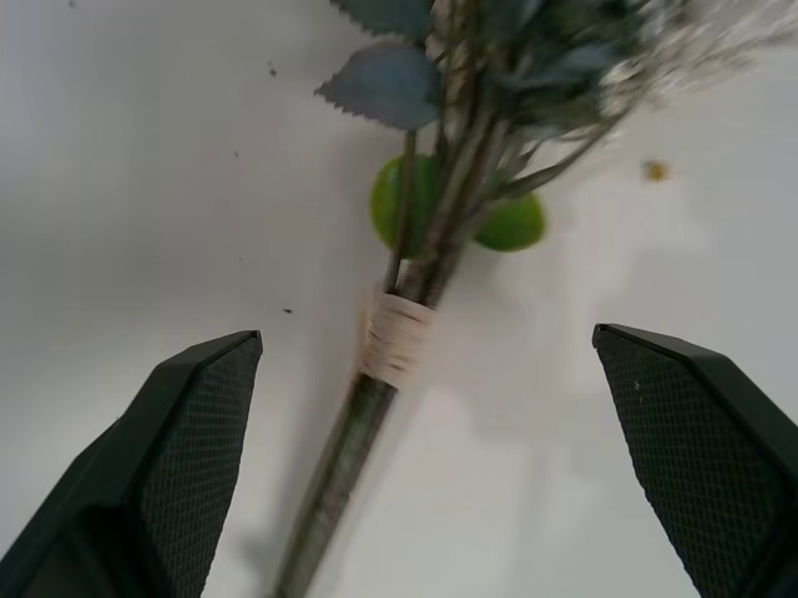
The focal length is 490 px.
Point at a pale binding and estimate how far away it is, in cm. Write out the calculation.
Pixel: (395, 339)
Opposite edges: (378, 379), (405, 299)
Apparent size = sqrt((405 - 378)^2 + (379 - 299)^2) = 84 px
True size ≈ 2.3 cm
Distance = focal length * true size / apparent size = 490 * 2.3 / 84 = 13.4 cm
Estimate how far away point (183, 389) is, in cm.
7.1
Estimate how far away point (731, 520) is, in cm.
6.5
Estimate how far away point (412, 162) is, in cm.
13.6
